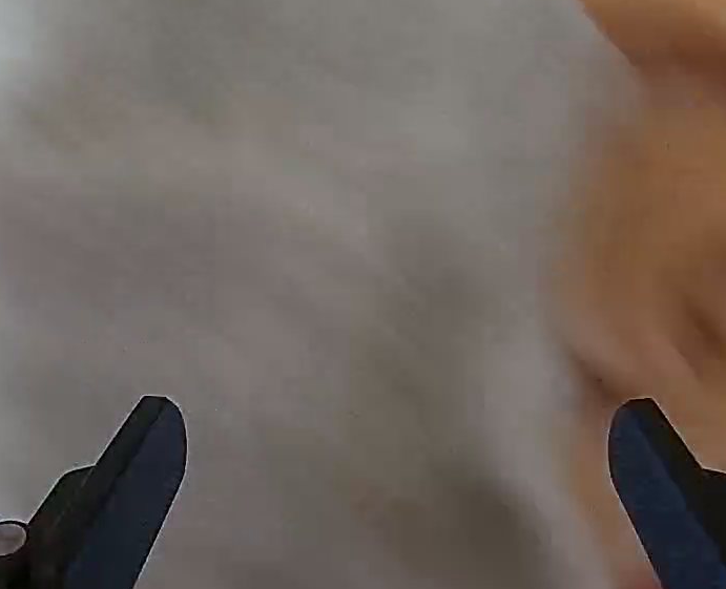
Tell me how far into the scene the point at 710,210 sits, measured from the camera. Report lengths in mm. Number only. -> 168
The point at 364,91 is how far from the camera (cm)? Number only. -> 17.7
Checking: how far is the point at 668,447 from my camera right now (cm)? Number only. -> 9.3
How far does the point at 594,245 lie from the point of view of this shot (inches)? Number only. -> 6.9
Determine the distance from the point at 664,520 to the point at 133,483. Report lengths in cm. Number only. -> 8.0
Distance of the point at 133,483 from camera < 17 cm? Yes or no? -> Yes.
